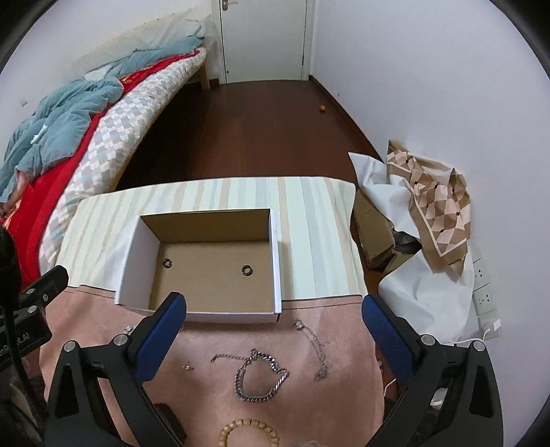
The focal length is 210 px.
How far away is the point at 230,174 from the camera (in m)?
1.013

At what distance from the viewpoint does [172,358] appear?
0.213 metres

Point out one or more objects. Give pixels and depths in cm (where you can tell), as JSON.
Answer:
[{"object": "pink cloth", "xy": [336, 406], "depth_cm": 18.5}, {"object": "open cardboard box", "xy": [215, 275], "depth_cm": 27.5}, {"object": "wooden bead bracelet", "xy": [249, 431]}, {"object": "heavy silver chain bracelet", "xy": [261, 377]}, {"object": "striped cloth", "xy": [309, 206], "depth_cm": 34.0}, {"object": "thin chain", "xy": [316, 346]}]

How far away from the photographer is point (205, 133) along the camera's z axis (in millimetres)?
1222

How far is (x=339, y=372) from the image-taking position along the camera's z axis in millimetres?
209

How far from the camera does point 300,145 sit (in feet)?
3.776

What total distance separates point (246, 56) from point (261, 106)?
31.21 inches

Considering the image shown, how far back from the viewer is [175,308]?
0.294ft

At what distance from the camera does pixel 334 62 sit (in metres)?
1.202

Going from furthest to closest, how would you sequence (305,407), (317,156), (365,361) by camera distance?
(317,156)
(365,361)
(305,407)

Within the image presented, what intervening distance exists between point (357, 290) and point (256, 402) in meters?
0.197

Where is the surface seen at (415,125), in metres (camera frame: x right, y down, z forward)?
(0.599, -0.459, 0.660)

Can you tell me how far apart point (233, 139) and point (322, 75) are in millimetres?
1174

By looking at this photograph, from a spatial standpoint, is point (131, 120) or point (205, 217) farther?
point (131, 120)

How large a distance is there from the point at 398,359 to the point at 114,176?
670 millimetres

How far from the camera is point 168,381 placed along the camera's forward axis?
0.196 meters

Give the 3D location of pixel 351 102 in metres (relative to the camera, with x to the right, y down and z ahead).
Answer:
(0.534, -0.900, 1.176)

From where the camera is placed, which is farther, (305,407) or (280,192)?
(280,192)
